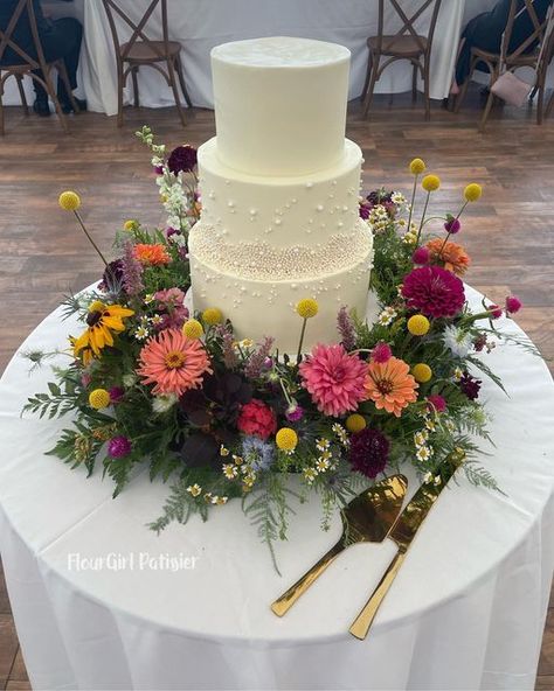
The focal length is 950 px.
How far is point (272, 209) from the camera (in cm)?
116.4
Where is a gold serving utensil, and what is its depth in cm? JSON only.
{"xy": [406, 539], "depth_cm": 111.1}
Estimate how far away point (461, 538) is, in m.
1.113
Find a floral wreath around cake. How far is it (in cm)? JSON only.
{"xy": [263, 390], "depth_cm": 116.6}
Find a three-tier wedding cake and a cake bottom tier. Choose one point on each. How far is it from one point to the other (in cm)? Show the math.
Three-tier wedding cake: at (281, 192), depth ≈ 115.0 cm
Cake bottom tier: at (283, 299), depth ≈ 122.7 cm
Offset in the image plane ≈ 12.6 cm
Depth offset = 122.7 − 115.0 = 7.7 cm
Total distance = √(offset in the image plane² + depth offset²) = √(12.6² + 7.7²) = 14.8 cm
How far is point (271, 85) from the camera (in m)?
1.099
